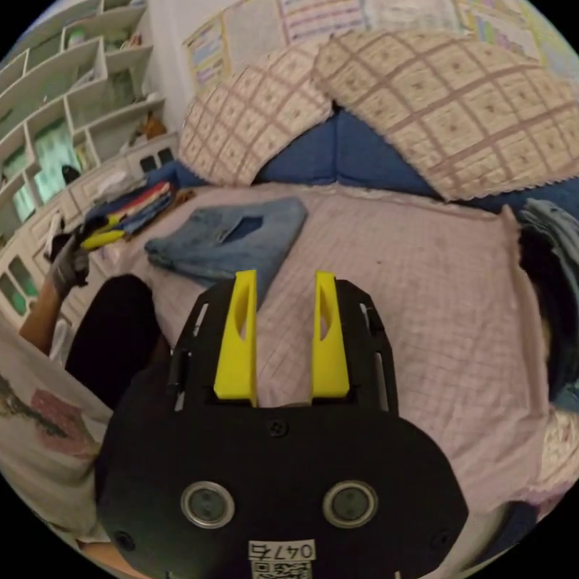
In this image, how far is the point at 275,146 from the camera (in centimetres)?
80.6

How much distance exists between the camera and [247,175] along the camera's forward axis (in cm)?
96.7

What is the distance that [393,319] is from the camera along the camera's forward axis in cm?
33.2

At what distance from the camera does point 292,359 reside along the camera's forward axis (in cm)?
35.5

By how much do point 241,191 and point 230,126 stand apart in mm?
423

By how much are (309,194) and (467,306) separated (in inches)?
28.11

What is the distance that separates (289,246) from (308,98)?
755 mm

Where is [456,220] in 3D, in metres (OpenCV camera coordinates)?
(0.547, -0.217, 0.488)

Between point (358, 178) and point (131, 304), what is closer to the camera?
point (131, 304)

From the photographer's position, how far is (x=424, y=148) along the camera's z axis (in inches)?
19.16

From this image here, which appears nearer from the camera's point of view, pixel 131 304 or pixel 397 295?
pixel 397 295

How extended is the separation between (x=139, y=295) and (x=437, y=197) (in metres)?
1.083

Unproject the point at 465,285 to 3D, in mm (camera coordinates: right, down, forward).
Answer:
(384, -1, 334)

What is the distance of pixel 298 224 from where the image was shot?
1.988 ft

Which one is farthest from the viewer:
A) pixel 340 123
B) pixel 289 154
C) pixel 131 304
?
pixel 289 154

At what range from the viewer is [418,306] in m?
0.338

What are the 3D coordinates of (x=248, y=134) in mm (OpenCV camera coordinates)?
(-224, -805, 842)

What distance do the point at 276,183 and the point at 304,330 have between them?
869mm

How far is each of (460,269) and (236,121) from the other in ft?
4.023

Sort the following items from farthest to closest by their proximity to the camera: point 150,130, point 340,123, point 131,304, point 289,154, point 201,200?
point 150,130 > point 201,200 > point 289,154 > point 340,123 > point 131,304

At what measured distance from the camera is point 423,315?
1.057ft

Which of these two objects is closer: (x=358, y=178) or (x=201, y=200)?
(x=358, y=178)

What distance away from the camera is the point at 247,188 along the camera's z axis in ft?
3.316
